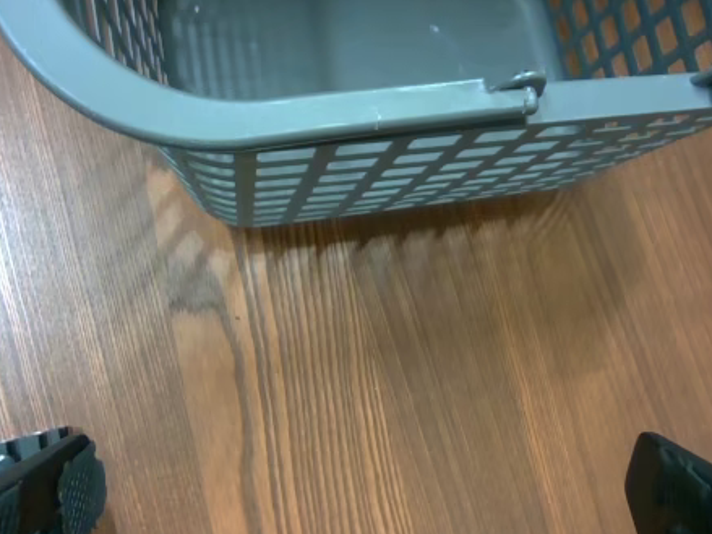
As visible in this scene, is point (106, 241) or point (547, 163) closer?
point (547, 163)

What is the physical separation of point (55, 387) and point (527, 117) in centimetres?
37.5

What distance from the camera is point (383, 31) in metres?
0.493

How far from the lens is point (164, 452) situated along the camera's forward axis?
1.298 feet

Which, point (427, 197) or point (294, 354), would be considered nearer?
point (427, 197)

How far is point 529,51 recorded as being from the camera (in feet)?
1.711

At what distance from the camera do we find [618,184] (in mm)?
538

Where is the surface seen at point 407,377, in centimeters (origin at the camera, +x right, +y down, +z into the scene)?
(4.4, 9.4, 44.7)

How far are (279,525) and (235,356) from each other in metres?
0.134

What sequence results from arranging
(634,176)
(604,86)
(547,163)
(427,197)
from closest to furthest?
(604,86), (547,163), (427,197), (634,176)

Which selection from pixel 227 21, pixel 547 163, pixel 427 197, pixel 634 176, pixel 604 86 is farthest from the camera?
pixel 634 176

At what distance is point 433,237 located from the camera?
0.479 metres

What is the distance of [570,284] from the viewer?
500mm

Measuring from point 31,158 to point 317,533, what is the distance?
371 mm

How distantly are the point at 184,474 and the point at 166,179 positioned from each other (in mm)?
235

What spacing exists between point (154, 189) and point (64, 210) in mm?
70

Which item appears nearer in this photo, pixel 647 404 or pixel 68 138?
pixel 68 138

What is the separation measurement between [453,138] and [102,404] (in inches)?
12.65

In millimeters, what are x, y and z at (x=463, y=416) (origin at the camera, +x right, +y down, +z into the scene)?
(92, 129, 450)

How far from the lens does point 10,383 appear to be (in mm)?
384

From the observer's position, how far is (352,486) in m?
0.418

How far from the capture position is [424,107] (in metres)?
0.179

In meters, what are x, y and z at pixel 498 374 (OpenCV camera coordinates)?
(0.127, 0.095, 0.465)
